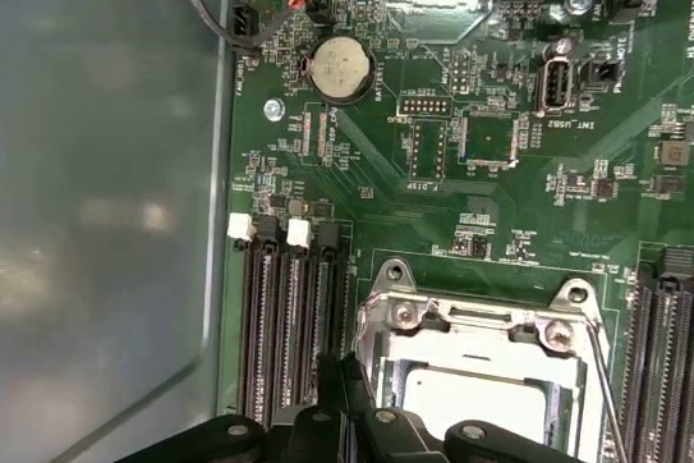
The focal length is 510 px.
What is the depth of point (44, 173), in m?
0.107
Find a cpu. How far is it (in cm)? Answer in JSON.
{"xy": [468, 404], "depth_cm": 15.6}
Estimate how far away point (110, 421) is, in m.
0.135
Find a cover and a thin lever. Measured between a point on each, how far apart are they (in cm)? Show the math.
Cover: at (474, 328), depth ≈ 15.6 cm
Thin lever: at (602, 392), depth ≈ 14.9 cm
Difference in the image plane ≈ 4.0 cm
Depth difference = 15.6 − 14.9 = 0.7 cm
Total distance = √(difference in the image plane² + depth difference²) = √(4.0² + 0.7²) = 4.1 cm
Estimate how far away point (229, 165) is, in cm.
18.4
